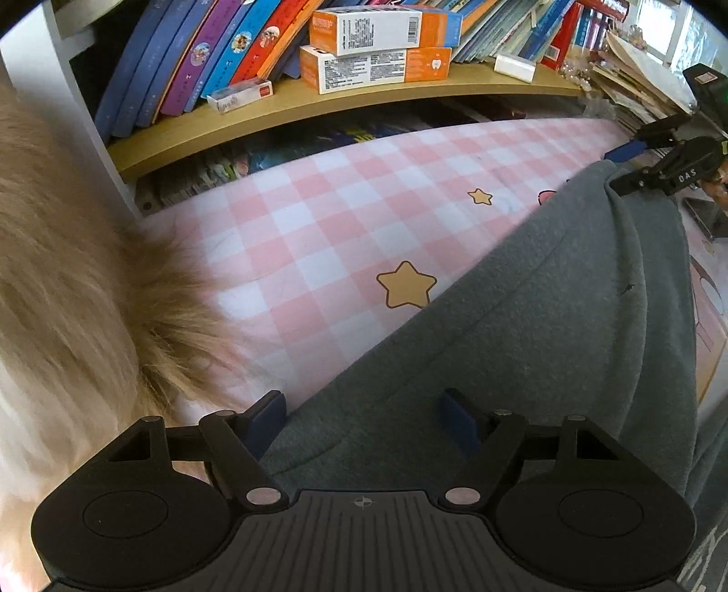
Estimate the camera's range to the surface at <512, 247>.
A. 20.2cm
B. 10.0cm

A

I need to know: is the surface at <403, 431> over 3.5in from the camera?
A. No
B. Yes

B

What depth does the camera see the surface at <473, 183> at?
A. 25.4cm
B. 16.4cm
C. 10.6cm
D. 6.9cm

A

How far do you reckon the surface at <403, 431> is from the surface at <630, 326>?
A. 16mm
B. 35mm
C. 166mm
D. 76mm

C

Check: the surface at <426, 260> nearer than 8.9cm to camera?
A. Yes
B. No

B

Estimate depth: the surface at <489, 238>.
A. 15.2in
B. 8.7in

B

